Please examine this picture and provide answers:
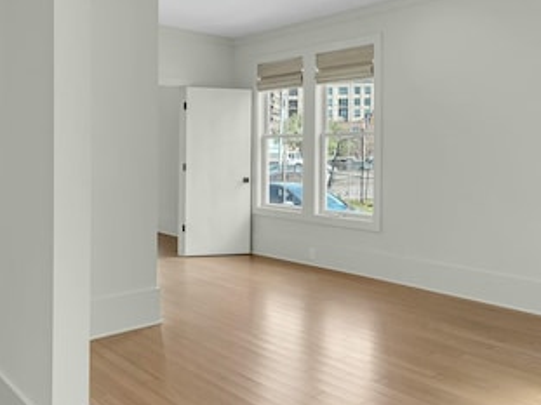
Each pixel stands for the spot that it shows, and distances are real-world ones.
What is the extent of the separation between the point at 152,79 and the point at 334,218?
2.77 m

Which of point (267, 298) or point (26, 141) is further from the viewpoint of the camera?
point (267, 298)

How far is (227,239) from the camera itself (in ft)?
21.5

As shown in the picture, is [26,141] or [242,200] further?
[242,200]

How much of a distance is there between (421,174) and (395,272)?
96 cm

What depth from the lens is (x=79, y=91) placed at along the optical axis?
1.95 m

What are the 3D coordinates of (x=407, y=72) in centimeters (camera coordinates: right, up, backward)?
(129, 125, -521)

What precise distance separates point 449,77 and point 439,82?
0.34 ft

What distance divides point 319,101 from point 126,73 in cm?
277

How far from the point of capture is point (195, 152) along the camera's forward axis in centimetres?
633

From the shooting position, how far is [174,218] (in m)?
7.44

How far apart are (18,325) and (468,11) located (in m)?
4.29

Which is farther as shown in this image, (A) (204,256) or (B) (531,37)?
(A) (204,256)

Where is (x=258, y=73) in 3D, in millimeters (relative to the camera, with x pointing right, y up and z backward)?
(-159, 1601, -6678)

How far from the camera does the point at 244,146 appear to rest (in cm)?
665

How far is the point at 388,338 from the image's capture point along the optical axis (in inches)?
153

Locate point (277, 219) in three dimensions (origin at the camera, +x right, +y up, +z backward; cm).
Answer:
(7, -18, -649)

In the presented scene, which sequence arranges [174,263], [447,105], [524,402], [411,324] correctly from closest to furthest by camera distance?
[524,402]
[411,324]
[447,105]
[174,263]

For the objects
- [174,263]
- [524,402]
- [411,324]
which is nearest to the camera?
[524,402]

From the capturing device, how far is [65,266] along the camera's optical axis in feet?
6.53

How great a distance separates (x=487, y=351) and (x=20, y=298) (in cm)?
284

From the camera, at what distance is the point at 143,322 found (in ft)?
12.9

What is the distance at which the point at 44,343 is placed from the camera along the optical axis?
2.04 m
